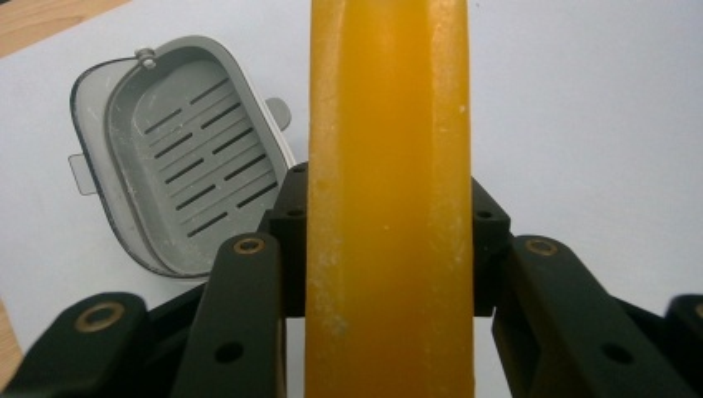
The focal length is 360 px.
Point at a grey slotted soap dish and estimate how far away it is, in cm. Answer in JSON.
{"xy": [178, 153], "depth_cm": 19.2}
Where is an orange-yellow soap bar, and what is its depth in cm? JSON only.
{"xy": [387, 199], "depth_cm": 7.2}
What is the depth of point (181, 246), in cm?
18.2
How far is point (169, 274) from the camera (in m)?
0.17
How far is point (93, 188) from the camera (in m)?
0.16
